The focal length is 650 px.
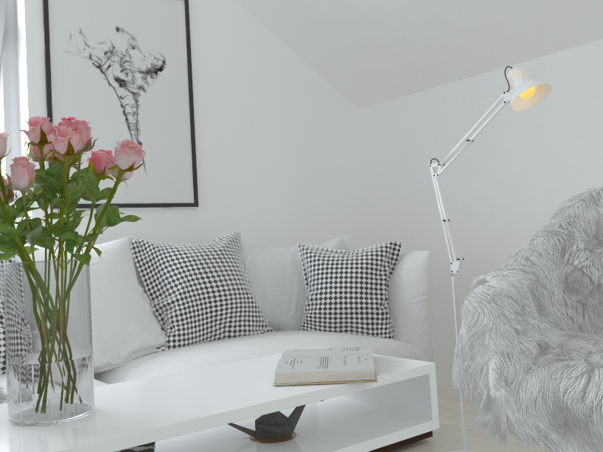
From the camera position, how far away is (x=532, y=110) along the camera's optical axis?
3055mm

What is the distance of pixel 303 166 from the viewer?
3.69 metres

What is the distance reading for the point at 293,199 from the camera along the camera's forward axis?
3.63 m

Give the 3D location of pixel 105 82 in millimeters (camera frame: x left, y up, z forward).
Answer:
(906, 661, 2982)

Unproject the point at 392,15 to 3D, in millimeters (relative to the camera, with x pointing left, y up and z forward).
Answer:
(-438, 1016, 3124)

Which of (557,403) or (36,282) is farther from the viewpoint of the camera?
(557,403)

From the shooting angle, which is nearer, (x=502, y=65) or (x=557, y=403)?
(x=557, y=403)

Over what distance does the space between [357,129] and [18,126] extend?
6.38 ft

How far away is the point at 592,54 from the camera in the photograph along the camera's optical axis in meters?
2.82

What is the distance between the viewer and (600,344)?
1903mm

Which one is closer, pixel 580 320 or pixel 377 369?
pixel 377 369

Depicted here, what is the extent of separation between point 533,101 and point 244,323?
1.38m

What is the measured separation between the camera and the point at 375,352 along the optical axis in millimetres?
2515

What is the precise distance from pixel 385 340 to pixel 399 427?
1.05 m

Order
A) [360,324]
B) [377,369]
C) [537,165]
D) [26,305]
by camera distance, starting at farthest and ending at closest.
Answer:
[537,165] → [360,324] → [377,369] → [26,305]

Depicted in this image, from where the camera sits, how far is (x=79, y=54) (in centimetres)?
292

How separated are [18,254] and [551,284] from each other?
162 cm

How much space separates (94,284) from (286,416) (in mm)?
1011

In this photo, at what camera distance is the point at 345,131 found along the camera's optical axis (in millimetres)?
3899

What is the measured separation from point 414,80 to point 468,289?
3.76 ft

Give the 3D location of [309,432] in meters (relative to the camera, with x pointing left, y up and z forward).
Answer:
(-0.02, -0.49, 1.57)

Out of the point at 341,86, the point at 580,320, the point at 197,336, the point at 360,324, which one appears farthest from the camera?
the point at 341,86

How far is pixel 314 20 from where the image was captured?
337cm
